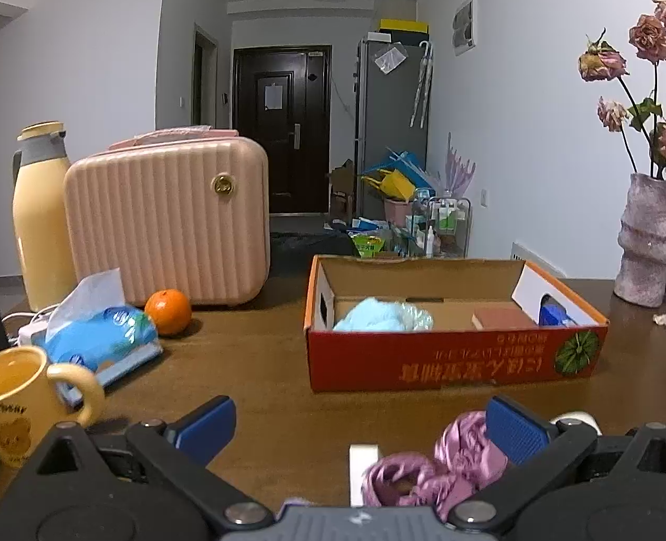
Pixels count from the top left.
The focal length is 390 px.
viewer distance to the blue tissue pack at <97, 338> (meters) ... 0.362
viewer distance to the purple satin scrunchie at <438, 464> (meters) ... 0.233
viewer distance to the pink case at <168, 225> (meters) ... 0.499
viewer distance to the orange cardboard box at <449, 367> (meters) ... 0.362
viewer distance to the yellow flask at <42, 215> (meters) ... 0.491
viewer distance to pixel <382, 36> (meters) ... 2.681
